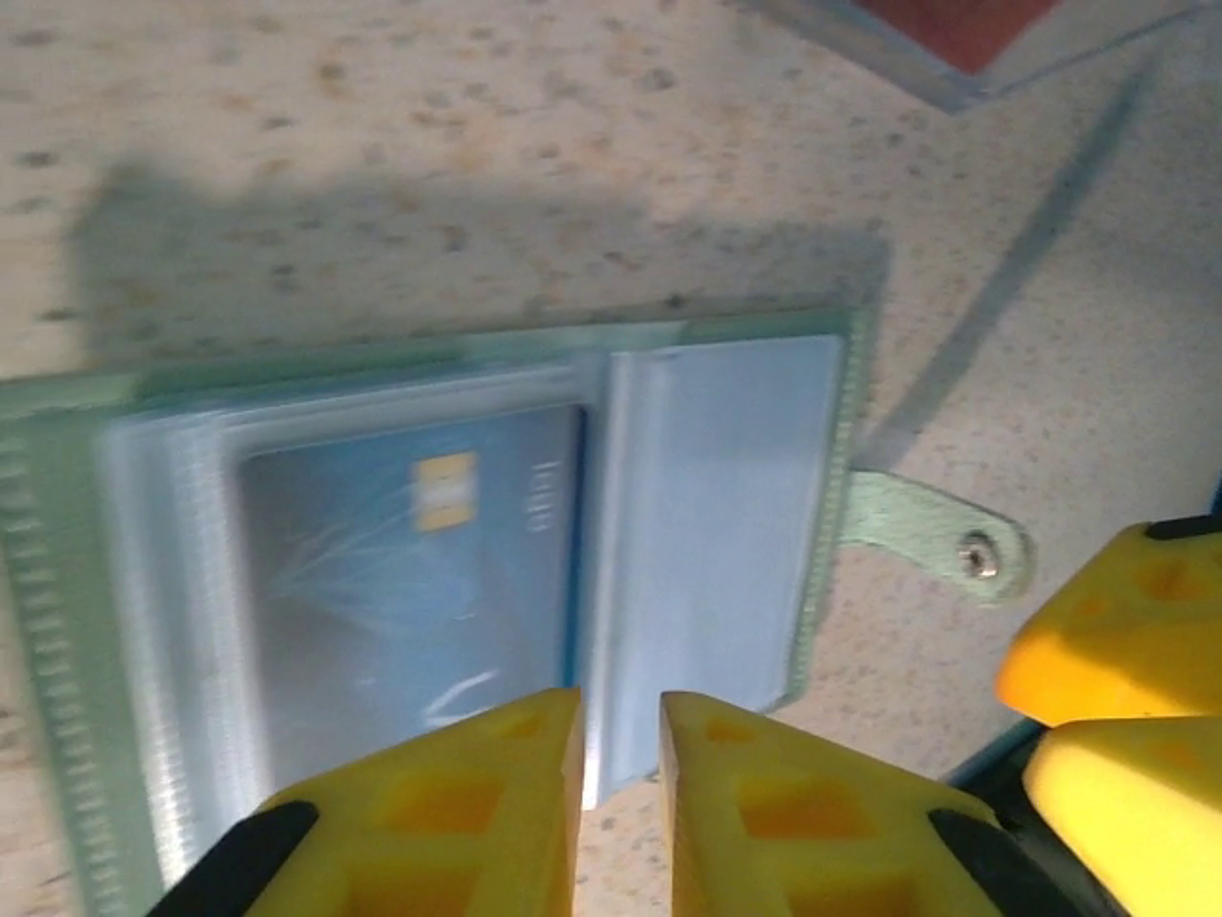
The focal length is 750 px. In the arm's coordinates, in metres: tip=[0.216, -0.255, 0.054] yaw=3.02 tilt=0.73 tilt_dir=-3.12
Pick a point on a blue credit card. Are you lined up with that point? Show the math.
Blue credit card: pixel (409, 553)
Spot straight below the gripper: (480, 615)
Offset right in the picture ≈ -0.011 m
Offset up in the picture ≈ 0.015 m
Picture right, in the arm's axes = (cos(yaw), sin(yaw)) = (cos(3.02), sin(3.02)) = (-0.993, 0.121)
Picture up, in the arm's axes = (-sin(yaw), cos(yaw)) = (-0.121, -0.993)
Move = offset right × picture right + offset up × picture up = -0.011 × (-0.993, 0.121) + 0.015 × (-0.121, -0.993) = (0.009, -0.016) m
New position = tip + move = (0.216, -0.255) + (0.009, -0.016) = (0.225, -0.271) m
Distance to move = √(0.009² + (-0.016)²) = 0.018 m
Lined up (within 0.02 m)? 0.018 < 0.02, so yes
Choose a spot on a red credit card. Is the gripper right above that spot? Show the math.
Red credit card: pixel (969, 33)
Spot straight below the gripper: (480, 615)
Offset right in the picture ≈ 0.112 m
Offset up in the picture ≈ 0.090 m
Picture right, in the arm's axes = (cos(yaw), sin(yaw)) = (cos(3.02), sin(3.02)) = (-0.993, 0.121)
Picture up, in the arm's axes = (-sin(yaw), cos(yaw)) = (-0.121, -0.993)
Move = offset right × picture right + offset up × picture up = 0.112 × (-0.993, 0.121) + 0.090 × (-0.121, -0.993) = (-0.122, -0.076) m
New position = tip + move = (0.216, -0.255) + (-0.122, -0.076) = (0.094, -0.331) m
Distance to move = √((-0.122)² + (-0.076)²) = 0.144 m
Lined up (within 0.02 m)? 0.144 ≥ 0.02, so no
